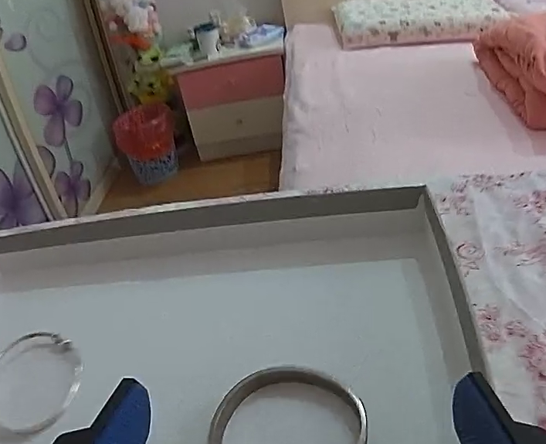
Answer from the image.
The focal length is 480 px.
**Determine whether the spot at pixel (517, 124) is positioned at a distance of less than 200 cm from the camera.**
yep

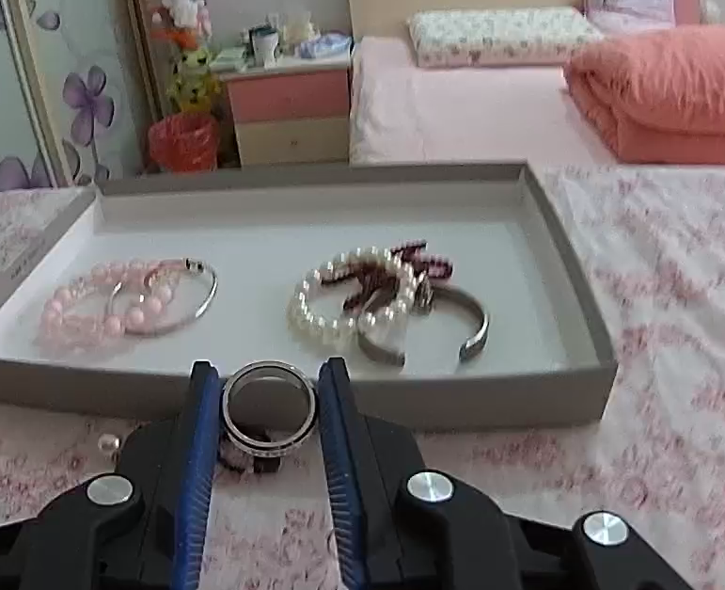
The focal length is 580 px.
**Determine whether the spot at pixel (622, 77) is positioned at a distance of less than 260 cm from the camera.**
yep

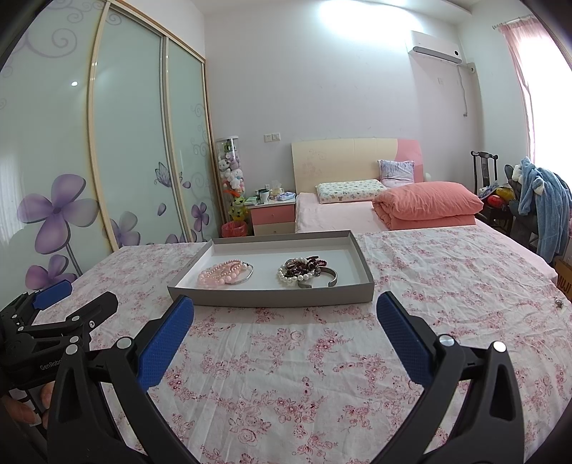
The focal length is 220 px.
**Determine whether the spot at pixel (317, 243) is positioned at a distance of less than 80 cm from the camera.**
yep

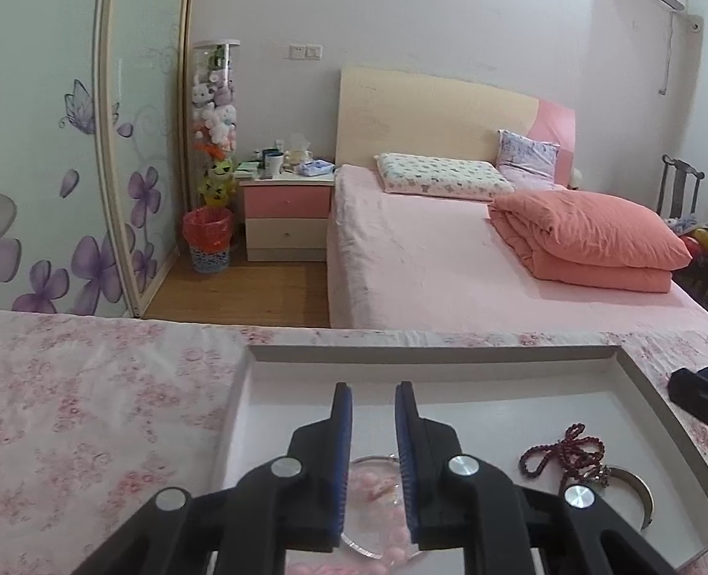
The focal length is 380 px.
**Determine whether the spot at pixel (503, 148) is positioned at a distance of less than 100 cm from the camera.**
nope

